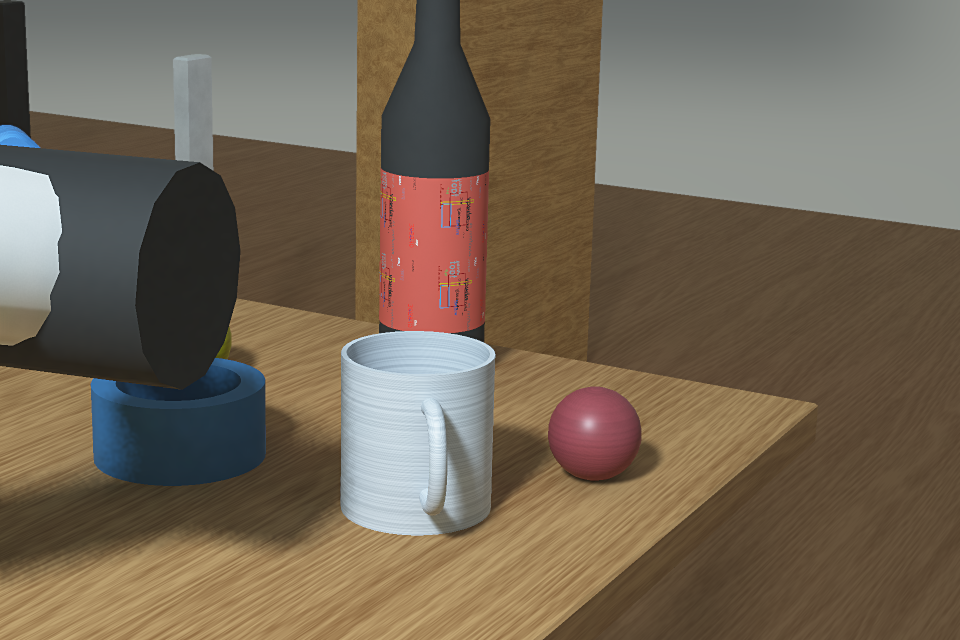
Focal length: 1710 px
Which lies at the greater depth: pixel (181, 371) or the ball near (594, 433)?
The ball near (594, 433) is further.
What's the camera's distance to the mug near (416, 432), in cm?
It's about 93.1 cm away.
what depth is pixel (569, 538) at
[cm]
Close to 94.9 cm.
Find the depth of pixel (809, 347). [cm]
Its depth is about 398.1 cm.
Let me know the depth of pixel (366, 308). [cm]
Roughly 320.3 cm from the viewpoint.
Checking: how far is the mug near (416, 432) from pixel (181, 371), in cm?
About 18.7 cm apart.
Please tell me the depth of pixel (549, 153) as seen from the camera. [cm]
341.1 cm.
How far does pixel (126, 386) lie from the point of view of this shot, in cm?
106.3 cm, roughly.
